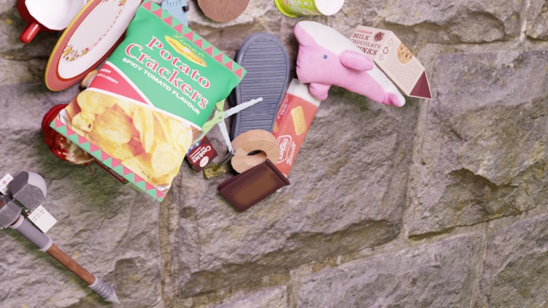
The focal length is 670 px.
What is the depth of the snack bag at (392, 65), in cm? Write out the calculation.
Opposite edges: (360, 25), (431, 97)
Real span ≈ 21.4 cm
Span in the image = sqrt((431 - 360)^2 + (97 - 25)^2) = 101 px
Depth = focal length * real span / span in the image = 670 * 21.4 / 101 = 142.0 cm
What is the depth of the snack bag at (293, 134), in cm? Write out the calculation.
Opposite edges: (308, 90), (274, 164)
Real span ≈ 16.2 cm
Span in the image = sqrt((308 - 274)^2 + (164 - 90)^2) = 81 px
Depth = focal length * real span / span in the image = 670 * 16.2 / 81 = 134.0 cm
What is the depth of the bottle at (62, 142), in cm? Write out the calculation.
Opposite edges: (54, 105), (86, 166)
Real span ≈ 10.8 cm
Span in the image = sqrt((86 - 54)^2 + (166 - 105)^2) = 69 px
Depth = focal length * real span / span in the image = 670 * 10.8 / 69 = 104.9 cm
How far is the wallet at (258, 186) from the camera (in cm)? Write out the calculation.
Opposite edges: (226, 200), (278, 169)
Real span ≈ 11.7 cm
Span in the image = sqrt((278 - 226)^2 + (200 - 169)^2) = 61 px
Depth = focal length * real span / span in the image = 670 * 11.7 / 61 = 128.5 cm
